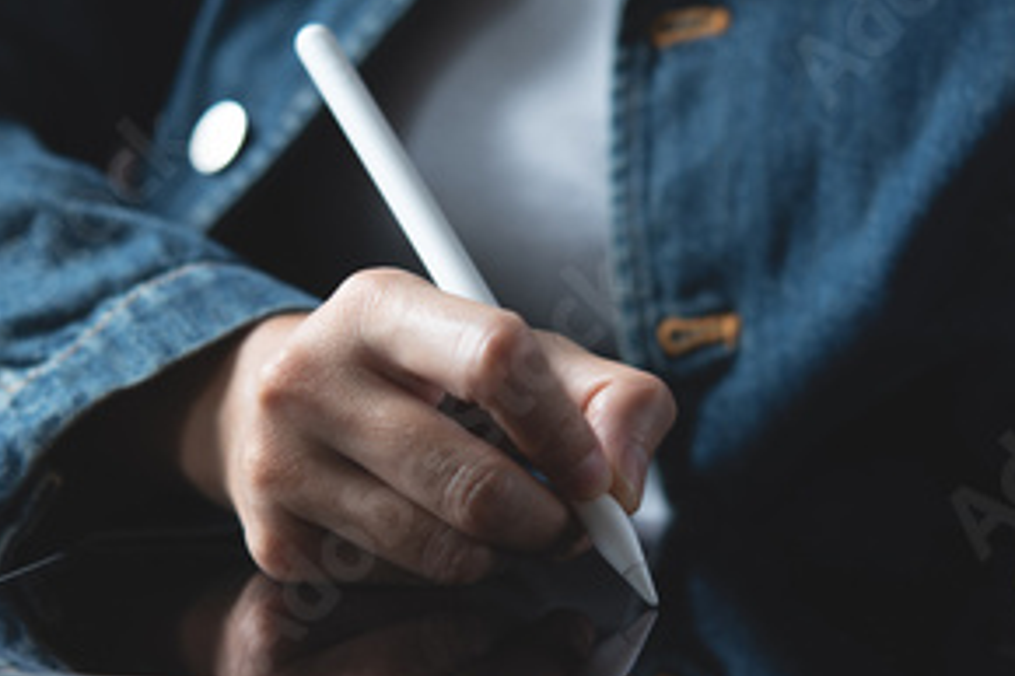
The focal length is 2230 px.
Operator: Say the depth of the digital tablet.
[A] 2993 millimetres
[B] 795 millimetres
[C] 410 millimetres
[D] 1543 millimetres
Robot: [C]
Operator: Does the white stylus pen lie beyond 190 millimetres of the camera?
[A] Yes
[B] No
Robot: [A]
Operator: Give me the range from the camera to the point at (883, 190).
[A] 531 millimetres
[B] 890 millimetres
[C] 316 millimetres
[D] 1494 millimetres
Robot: [A]
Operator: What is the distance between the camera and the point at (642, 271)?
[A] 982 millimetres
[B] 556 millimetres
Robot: [B]
